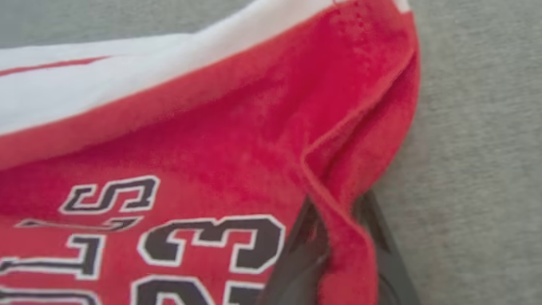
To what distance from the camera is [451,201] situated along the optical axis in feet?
0.306

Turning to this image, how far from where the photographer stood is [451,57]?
114mm

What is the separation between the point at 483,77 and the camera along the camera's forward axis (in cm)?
10.8

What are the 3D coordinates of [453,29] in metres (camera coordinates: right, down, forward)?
(0.058, -0.040, 0.119)

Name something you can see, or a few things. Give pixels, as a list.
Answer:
- garment (81, 168)

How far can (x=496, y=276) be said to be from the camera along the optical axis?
3.22 inches

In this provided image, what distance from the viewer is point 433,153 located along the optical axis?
101 mm

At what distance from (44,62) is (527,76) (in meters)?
0.165

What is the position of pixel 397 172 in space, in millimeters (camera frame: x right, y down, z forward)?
(34, 5, 101)

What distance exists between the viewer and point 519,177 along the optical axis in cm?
9.1

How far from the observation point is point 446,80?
0.363 feet

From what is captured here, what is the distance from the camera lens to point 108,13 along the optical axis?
0.554ft
